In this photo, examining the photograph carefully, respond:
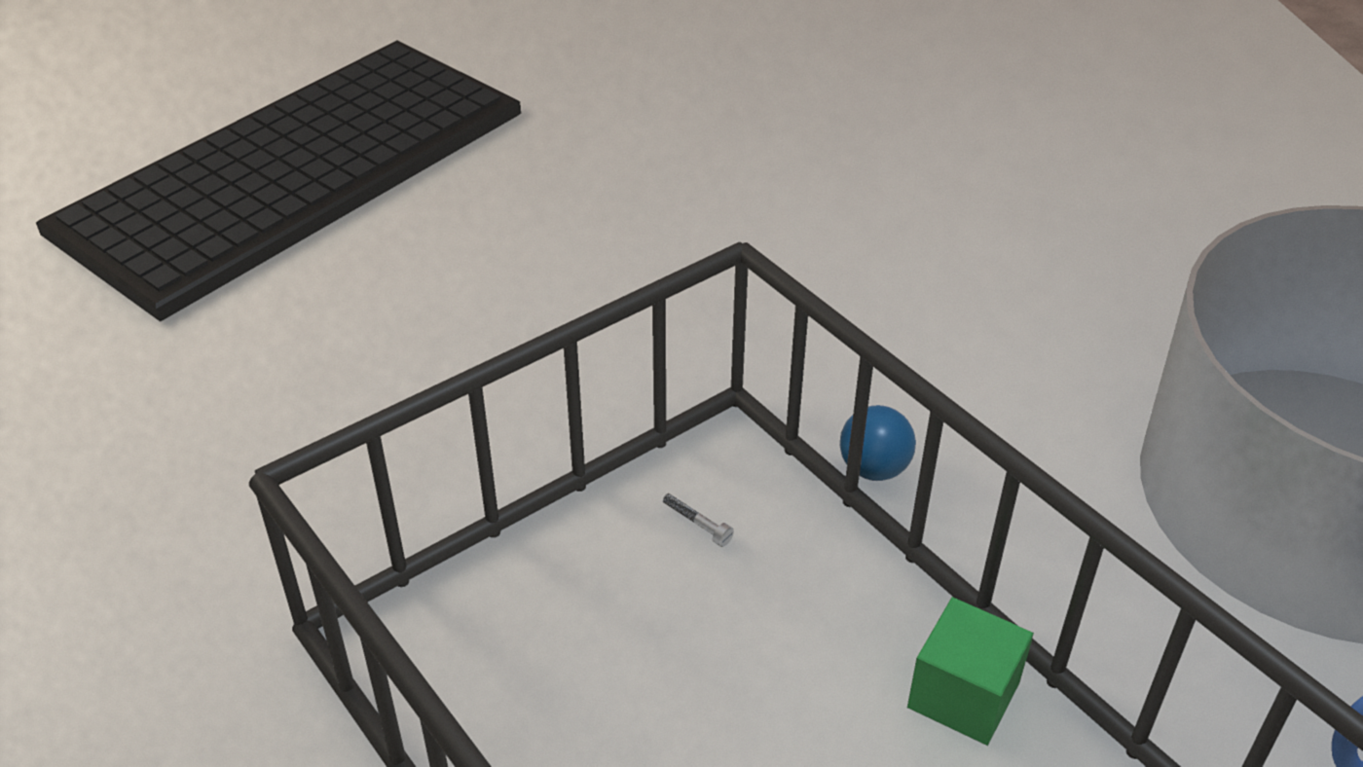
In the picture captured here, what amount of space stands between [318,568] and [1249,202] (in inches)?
26.31

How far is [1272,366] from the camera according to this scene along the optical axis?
2.673 ft

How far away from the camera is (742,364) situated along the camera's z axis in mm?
778

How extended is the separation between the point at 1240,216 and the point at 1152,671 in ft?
1.266

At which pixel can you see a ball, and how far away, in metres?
[882, 443], 0.730 metres

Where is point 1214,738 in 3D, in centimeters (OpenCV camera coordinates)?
(24.0, 16.0, 64.2)

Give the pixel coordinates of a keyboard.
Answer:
(274, 177)

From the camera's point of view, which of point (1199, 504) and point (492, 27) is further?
point (492, 27)

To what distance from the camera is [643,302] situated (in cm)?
69.4

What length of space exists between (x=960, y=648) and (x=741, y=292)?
0.219 metres

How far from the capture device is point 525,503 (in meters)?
0.729

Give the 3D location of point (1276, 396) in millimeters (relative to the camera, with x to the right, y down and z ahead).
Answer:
(334, 7, 800)

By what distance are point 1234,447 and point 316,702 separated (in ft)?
1.436

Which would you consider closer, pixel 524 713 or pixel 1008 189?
pixel 524 713

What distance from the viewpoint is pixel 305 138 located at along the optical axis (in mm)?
964

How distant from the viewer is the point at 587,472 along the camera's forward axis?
0.746 meters

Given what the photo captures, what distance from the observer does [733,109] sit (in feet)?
3.358

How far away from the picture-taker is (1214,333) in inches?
30.75

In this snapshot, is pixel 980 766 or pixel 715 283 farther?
pixel 715 283
